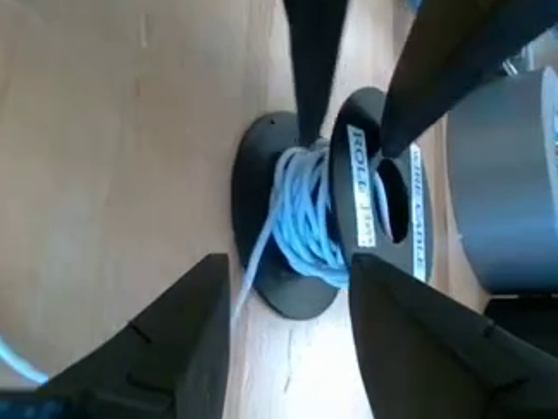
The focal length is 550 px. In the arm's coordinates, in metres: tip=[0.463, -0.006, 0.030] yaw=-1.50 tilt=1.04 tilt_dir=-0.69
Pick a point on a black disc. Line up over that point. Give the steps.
Black disc: pixel (300, 295)
Where the gripper would land: (151, 293)
Offset right in the picture: about 0.061 m
Offset up in the picture: about 0.005 m
Picture right, in the arm's axes = (cos(yaw), sin(yaw)) = (cos(-1.50), sin(-1.50)) = (0.071, -0.997)
Picture up, in the arm's axes = (-sin(yaw), cos(yaw)) = (0.997, 0.071)
Move = offset right * picture right + offset up * picture up = 0.061 * (0.071, -0.997) + 0.005 * (0.997, 0.071) = (0.009, -0.060) m
Goal = tip + move = (0.463, -0.006) + (0.009, -0.060) = (0.472, -0.066) m
Distance to move = sqrt(0.009^2 + (-0.060)^2) = 0.061 m
Already lined up (within 0.02 m)? 0.061 >= 0.02, so no
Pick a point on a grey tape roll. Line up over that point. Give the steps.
Grey tape roll: pixel (514, 161)
Where the gripper would land: (151, 293)
Offset right in the picture: about 0.219 m
Offset up in the picture: about 0.088 m
Picture right, in the arm's axes = (cos(yaw), sin(yaw)) = (cos(-1.50), sin(-1.50)) = (0.071, -0.997)
Picture up, in the arm's axes = (-sin(yaw), cos(yaw)) = (0.997, 0.071)
Move = offset right * picture right + offset up * picture up = 0.219 * (0.071, -0.997) + 0.088 * (0.997, 0.071) = (0.103, -0.212) m
Goal = tip + move = (0.463, -0.006) + (0.103, -0.212) = (0.566, -0.218) m
Distance to move = sqrt(0.103^2 + (-0.212)^2) = 0.236 m
Already lined up (within 0.02 m)? 0.236 >= 0.02, so no
